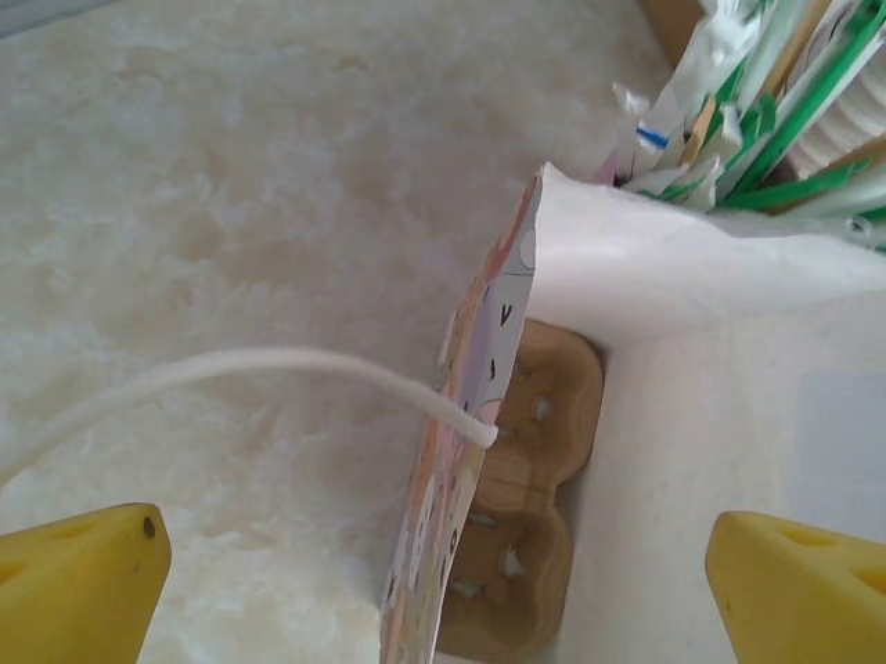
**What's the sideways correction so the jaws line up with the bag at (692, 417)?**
120 mm to the right

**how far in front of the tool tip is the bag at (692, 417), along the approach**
145 mm

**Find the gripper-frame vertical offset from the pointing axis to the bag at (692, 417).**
74 mm down

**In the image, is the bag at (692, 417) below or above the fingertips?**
above

